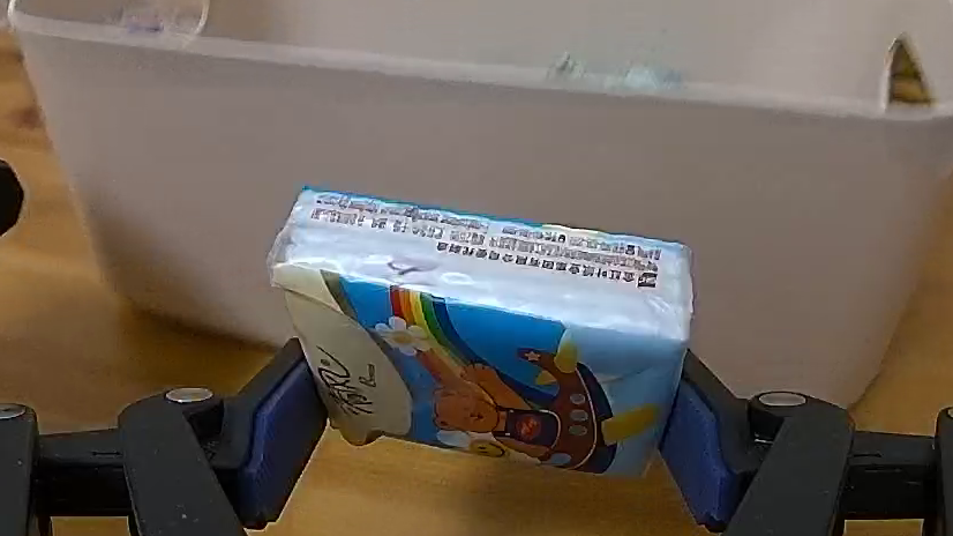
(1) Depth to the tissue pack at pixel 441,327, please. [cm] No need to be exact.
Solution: 12
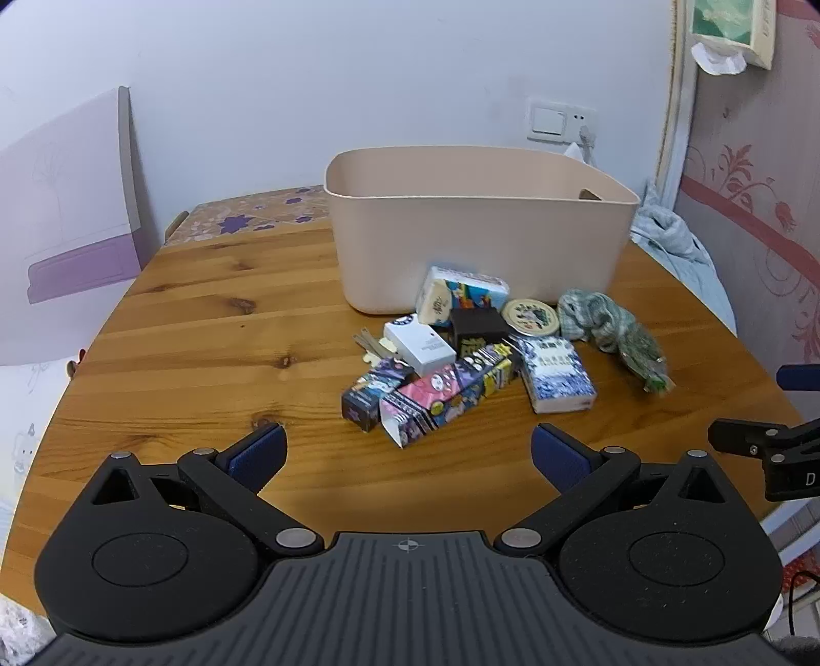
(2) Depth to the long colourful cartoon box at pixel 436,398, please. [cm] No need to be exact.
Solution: 25
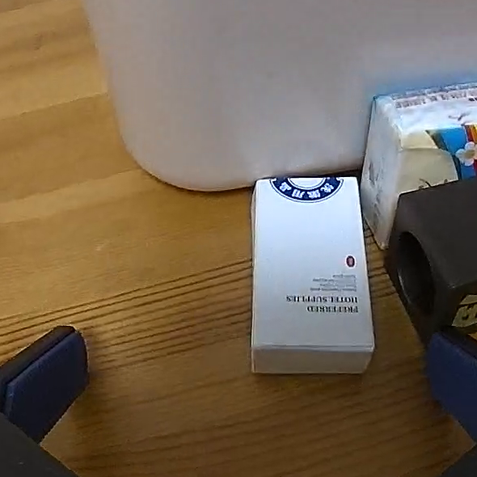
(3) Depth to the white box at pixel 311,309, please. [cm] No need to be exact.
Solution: 15
